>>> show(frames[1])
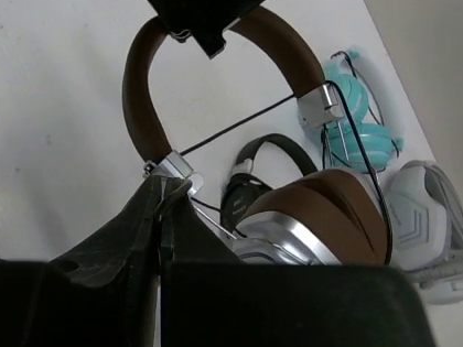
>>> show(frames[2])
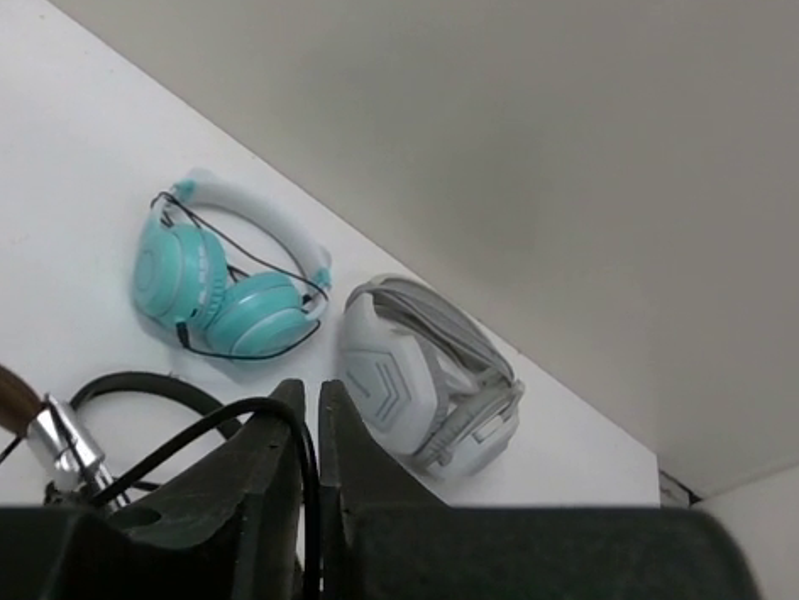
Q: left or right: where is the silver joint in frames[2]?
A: left
